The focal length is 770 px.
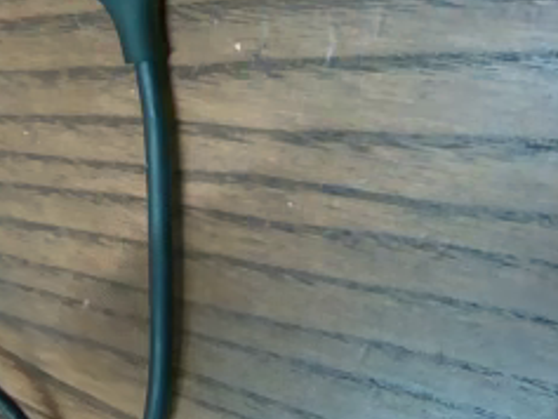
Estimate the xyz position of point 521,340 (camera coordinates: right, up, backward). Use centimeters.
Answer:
(3.2, -1.8, -10.7)

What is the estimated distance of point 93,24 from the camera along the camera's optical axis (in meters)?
0.127

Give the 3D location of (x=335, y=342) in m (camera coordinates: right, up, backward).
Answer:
(0.008, -0.021, -0.120)

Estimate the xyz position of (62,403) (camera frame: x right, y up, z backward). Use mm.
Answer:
(-46, -41, -154)

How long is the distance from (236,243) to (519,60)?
50 millimetres

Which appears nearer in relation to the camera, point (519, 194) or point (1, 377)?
point (519, 194)

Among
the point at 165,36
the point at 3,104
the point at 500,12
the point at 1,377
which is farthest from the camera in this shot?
the point at 1,377

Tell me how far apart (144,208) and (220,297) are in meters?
0.020

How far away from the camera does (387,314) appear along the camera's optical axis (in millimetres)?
115

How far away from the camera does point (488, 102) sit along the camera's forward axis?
3.98 inches

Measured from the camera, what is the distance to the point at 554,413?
0.352 feet

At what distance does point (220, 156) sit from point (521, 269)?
0.154ft

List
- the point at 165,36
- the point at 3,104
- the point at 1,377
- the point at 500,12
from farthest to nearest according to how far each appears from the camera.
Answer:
1. the point at 1,377
2. the point at 3,104
3. the point at 165,36
4. the point at 500,12

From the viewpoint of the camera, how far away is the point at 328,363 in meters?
0.121

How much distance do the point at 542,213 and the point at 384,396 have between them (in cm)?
3.7

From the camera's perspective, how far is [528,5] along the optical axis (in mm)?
97

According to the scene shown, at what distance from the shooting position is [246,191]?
121 millimetres

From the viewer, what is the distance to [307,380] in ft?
0.407

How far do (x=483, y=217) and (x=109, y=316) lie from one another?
7.2 centimetres

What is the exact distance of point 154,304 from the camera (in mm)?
131

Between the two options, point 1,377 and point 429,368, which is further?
point 1,377

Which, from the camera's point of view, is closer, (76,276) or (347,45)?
(347,45)

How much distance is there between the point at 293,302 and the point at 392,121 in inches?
1.30
